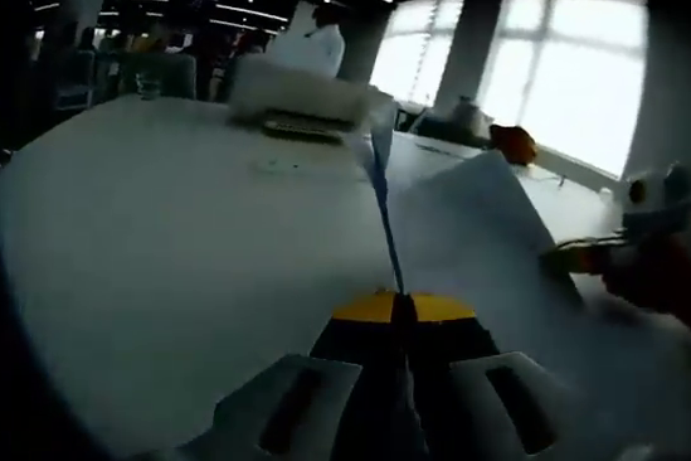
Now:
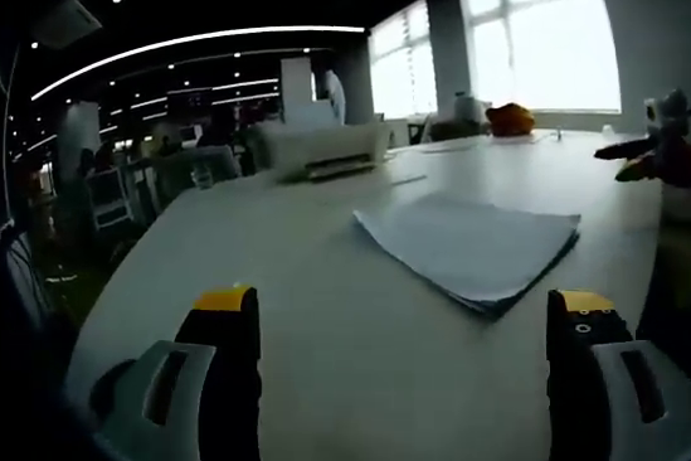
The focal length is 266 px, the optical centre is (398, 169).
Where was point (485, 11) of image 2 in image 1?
[521, 29]
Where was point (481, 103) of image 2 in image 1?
[483, 116]
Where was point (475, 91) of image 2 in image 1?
[480, 102]
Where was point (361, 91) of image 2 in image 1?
[363, 60]
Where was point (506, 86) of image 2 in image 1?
[513, 109]
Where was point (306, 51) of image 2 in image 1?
[326, 1]
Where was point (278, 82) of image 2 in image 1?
[287, 23]
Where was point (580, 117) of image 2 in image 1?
[581, 170]
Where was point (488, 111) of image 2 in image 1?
[492, 127]
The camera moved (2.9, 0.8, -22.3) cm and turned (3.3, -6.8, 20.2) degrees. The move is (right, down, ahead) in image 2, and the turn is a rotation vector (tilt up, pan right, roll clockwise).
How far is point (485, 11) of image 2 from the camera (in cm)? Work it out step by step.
In image 1: (521, 29)
Lens distortion: too large to triangulate
Depth ≈ 259.7 cm
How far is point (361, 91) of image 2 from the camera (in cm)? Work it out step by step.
In image 1: (363, 60)
Lens distortion: too large to triangulate
Depth ≈ 520.4 cm
